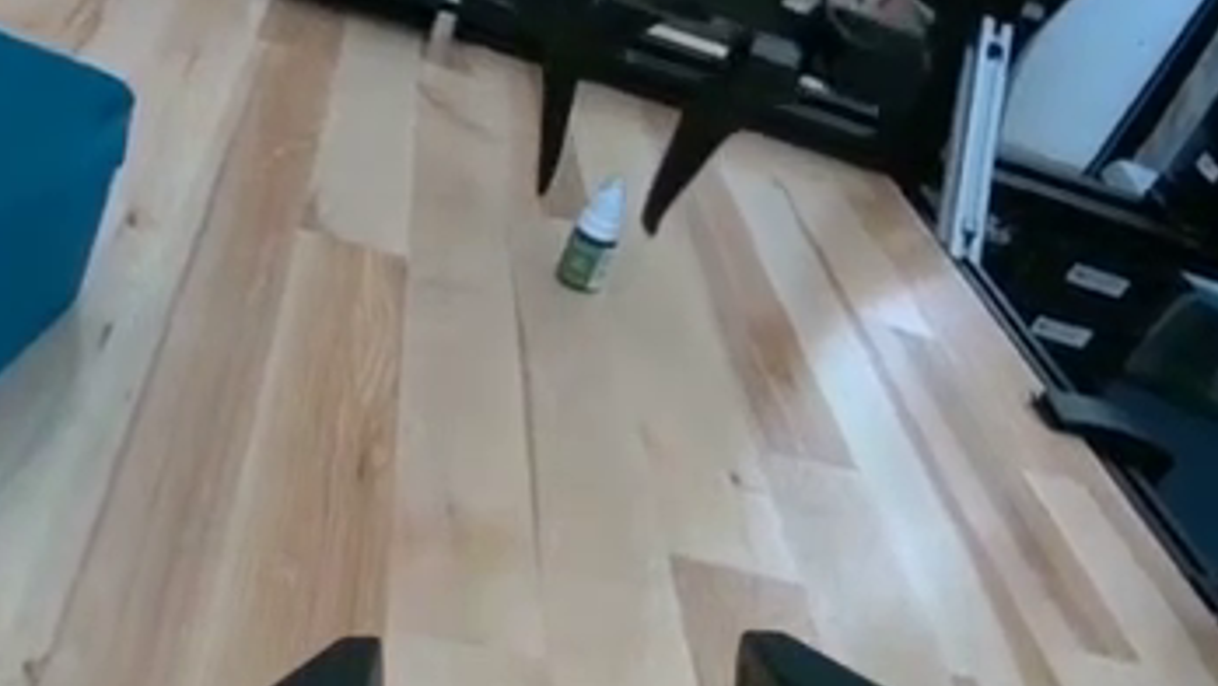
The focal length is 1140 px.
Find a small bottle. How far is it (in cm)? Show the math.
Pixel: (586, 253)
Edges: (576, 290), (610, 179)
Size in the image = sqrt((610 - 576)^2 + (290 - 179)^2) = 116 px
Real size: about 4.6 cm
Distance from the camera = focal length * real size / size in the image = 1140 * 4.6 / 116 = 45.2 cm
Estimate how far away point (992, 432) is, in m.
0.49
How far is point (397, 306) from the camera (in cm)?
41.8
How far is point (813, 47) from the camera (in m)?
0.41
